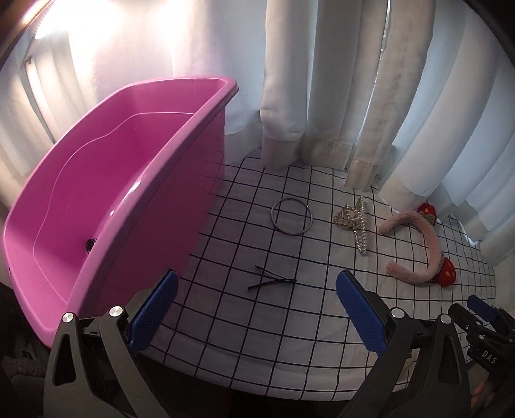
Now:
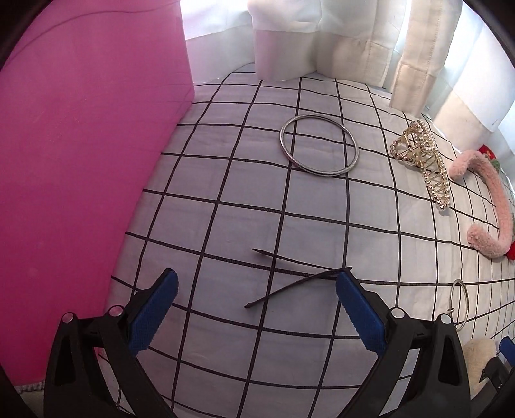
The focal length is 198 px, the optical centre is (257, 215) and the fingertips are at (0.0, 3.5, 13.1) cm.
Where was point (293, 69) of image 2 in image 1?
[284, 161]
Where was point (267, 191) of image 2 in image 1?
[262, 240]
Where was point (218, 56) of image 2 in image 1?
[239, 145]
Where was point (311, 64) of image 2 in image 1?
[297, 155]
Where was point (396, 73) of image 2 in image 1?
[350, 164]
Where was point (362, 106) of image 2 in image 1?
[324, 189]
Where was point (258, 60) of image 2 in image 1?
[263, 154]
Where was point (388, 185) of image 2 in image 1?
[326, 240]
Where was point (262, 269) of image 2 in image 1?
[257, 275]
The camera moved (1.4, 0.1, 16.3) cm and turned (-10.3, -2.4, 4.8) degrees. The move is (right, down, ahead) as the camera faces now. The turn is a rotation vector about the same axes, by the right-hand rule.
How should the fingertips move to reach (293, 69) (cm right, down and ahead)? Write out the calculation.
In image 1: (284, 161)
Lens distortion: too large to triangulate
Depth ≈ 19.1 cm
Right of the camera ≈ 4.3 cm
Down from the camera ≈ -17.9 cm
From the fingertips = (right, down, depth) - fingertips = (4.3, -17.9, 19.1) - (0.0, 3.5, 13.1) = (4.3, -21.4, 6.0) cm
Between the fingers? no
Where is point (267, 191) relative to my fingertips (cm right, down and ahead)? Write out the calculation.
In image 1: (262, 240)
Lens distortion: too large to triangulate
Depth ≈ 14.2 cm
Right of the camera = (x - centre x) × depth / focal length = (267 - 257) × 14.2 / 198 = 0.7 cm
Down from the camera = (y - centre y) × depth / focal length = (191 - 215) × 14.2 / 198 = -1.7 cm
From the fingertips = (right, down, depth) - fingertips = (0.7, -1.7, 14.2) - (0.0, 3.5, 13.1) = (0.7, -5.2, 1.1) cm
Between the fingers? no
